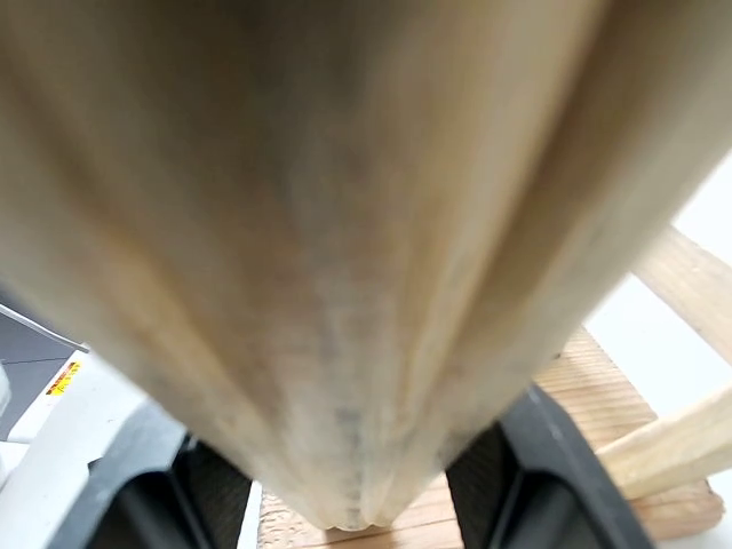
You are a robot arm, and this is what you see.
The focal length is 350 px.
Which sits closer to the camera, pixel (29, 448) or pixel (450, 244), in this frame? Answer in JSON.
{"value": "pixel (450, 244)"}
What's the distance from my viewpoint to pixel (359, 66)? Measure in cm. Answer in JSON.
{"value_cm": 3}
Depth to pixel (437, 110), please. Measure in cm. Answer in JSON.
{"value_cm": 3}
